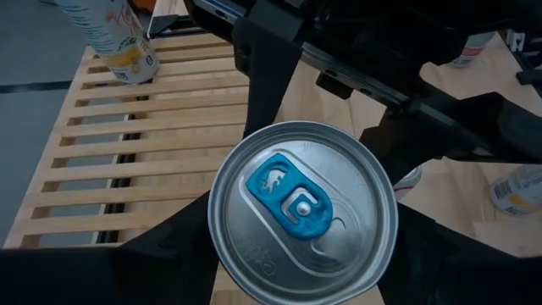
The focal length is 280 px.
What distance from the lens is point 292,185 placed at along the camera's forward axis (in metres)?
0.077

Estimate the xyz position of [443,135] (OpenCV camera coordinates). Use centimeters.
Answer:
(7.3, -0.9, 11.6)

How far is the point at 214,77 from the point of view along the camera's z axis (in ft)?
1.082

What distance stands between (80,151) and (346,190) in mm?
316

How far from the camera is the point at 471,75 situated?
0.516 meters

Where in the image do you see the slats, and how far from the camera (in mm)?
(127,145), 292 mm

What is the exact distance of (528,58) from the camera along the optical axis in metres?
0.523

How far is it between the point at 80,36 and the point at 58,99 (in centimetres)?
65.3

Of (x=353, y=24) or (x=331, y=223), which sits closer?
(x=331, y=223)

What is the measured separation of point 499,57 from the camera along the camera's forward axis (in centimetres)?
53.3

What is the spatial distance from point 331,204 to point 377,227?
0.046ft

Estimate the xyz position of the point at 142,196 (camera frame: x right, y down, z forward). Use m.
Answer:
(-0.125, 0.040, 0.263)

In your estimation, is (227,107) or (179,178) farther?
(227,107)

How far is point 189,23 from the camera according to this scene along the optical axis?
628mm

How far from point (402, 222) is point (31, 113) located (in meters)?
2.320

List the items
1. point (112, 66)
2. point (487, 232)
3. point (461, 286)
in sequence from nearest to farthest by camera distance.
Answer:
point (461, 286) → point (112, 66) → point (487, 232)

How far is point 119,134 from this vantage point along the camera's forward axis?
0.987ft

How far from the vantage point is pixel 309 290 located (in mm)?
73
